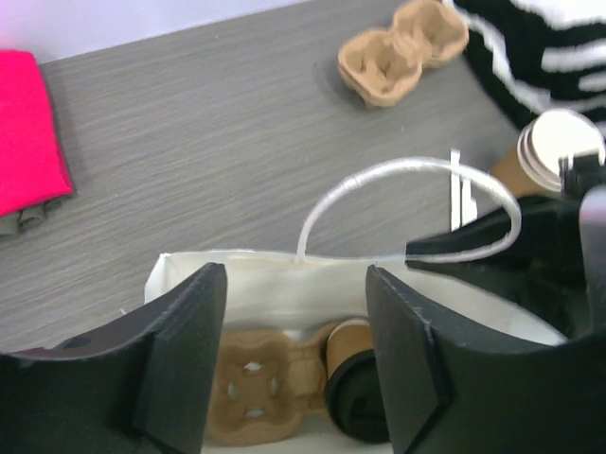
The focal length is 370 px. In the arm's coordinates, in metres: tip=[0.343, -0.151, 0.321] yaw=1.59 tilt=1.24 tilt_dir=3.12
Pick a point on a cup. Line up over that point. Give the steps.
Cup: pixel (561, 134)
Spot straight below the gripper: (270, 333)
Gap right in the picture: about 0.330 m
Gap up in the picture: about 0.219 m
Picture right, in the arm's axes = (cos(yaw), sin(yaw)) = (cos(1.59), sin(1.59)) = (-0.019, 1.000)
Picture up, in the arm's axes = (-sin(yaw), cos(yaw)) = (-1.000, -0.019)
Move = gap right * picture right + gap up * picture up = 0.330 * (-0.019, 1.000) + 0.219 * (-1.000, -0.019) = (-0.225, 0.326) m
Goal = tip + move = (0.343, -0.151) + (-0.225, 0.326) = (0.118, 0.175) m
Distance to move = sqrt((-0.225)^2 + 0.326^2) = 0.396 m
Already lined up (within 0.02 m)? 0.396 >= 0.02, so no
